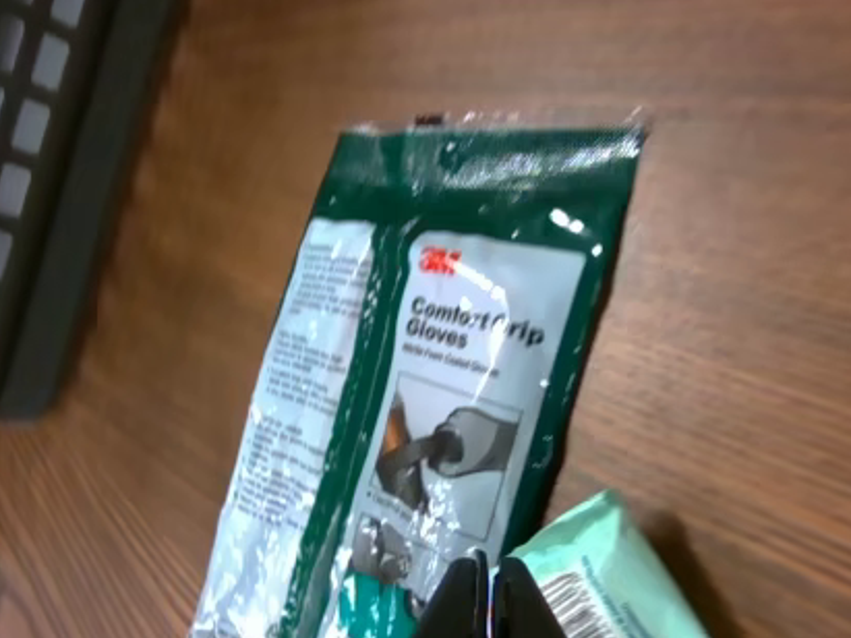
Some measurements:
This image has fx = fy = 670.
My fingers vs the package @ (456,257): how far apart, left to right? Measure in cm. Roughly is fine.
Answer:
Estimate: 1 centimetre left.
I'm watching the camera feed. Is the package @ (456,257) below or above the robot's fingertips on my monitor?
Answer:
The package @ (456,257) appears above the robot's fingertips in the picture.
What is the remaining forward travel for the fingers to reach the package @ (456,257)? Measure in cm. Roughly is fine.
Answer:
Roughly 14 centimetres ahead of the tips.
